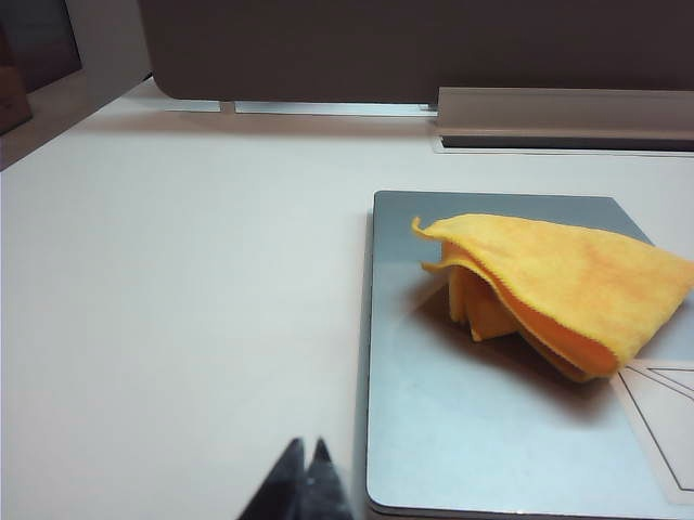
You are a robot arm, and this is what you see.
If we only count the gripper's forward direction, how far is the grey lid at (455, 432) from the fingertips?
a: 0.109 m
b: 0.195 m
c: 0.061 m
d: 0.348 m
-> a
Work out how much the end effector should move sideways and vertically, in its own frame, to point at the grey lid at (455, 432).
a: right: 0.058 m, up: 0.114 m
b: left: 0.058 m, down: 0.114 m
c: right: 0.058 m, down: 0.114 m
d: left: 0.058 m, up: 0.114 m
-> c
